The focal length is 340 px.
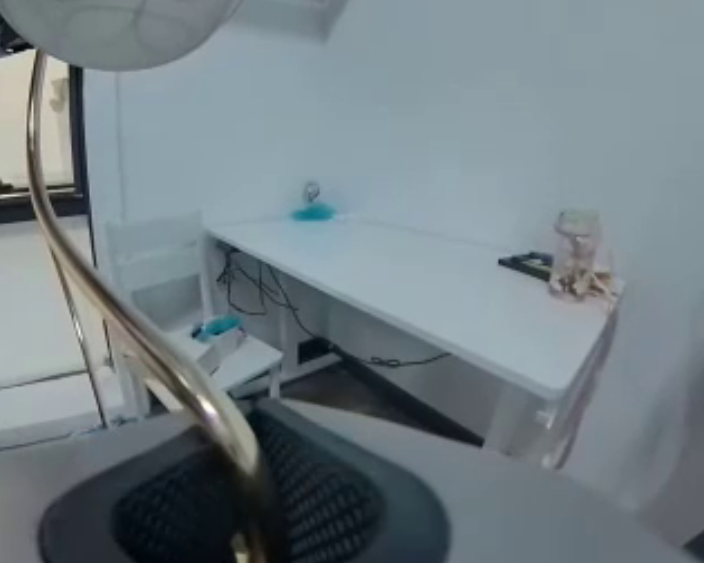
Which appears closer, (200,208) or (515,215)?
(515,215)

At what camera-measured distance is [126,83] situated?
828 millimetres

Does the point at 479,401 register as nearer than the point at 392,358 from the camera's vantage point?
Yes

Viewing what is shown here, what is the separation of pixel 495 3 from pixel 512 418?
105.4cm

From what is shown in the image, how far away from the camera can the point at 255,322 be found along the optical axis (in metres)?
1.42

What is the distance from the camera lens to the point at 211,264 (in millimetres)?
1194

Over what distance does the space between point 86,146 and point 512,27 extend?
134.5 centimetres

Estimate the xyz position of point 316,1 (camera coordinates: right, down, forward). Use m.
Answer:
(-0.086, -1.254, 1.228)

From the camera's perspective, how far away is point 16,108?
881 mm

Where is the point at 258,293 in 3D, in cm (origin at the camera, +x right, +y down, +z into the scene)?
(-39.1, 5.7, 138.9)

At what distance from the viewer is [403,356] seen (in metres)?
1.45

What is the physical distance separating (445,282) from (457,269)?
0.356 ft

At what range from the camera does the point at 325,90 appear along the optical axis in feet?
4.50

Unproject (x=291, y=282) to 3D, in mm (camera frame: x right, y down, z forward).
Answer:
(-260, 7, 1471)

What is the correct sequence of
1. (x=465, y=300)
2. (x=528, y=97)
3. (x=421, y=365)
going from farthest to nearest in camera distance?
(x=421, y=365) → (x=528, y=97) → (x=465, y=300)

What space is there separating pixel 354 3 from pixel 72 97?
124.5 centimetres

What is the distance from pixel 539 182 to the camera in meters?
0.90

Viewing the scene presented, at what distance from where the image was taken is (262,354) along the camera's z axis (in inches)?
39.43

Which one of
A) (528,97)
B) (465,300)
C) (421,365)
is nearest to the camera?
(465,300)

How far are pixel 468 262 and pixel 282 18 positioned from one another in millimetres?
1207

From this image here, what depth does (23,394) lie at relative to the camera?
979 millimetres

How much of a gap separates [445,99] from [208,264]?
100.4 centimetres

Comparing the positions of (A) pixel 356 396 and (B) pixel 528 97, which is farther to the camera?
(A) pixel 356 396
